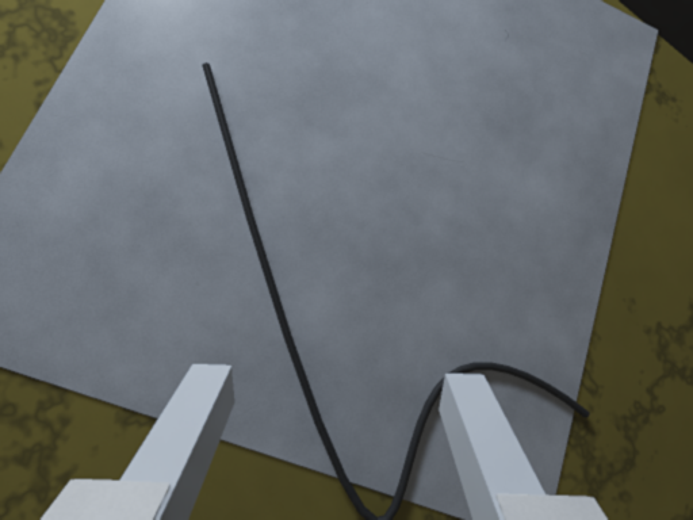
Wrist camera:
From where the picture was taken, the spot at pixel (636, 226) is about 22.7 centimetres away.
From the look of it, the spot at pixel (607, 392) is 20.7 centimetres from the camera.
The depth of the spot at pixel (203, 129) is 18.9 centimetres.
The spot at pixel (43, 447) has a depth from the camera of 15.8 centimetres.
From the lens, the spot at pixel (191, 222) is about 18.1 centimetres away.
The spot at pixel (310, 215) sits 19.2 centimetres from the camera.
The depth of the spot at pixel (233, 424) is 17.1 centimetres.
